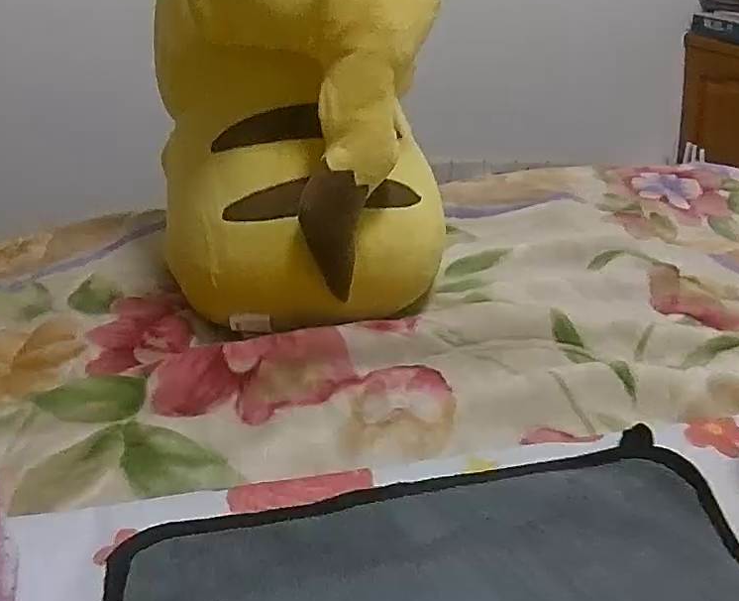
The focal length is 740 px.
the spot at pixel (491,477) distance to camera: 38 centimetres
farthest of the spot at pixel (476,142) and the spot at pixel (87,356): the spot at pixel (476,142)
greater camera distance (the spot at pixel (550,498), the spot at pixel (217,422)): the spot at pixel (217,422)
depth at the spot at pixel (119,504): 36 centimetres
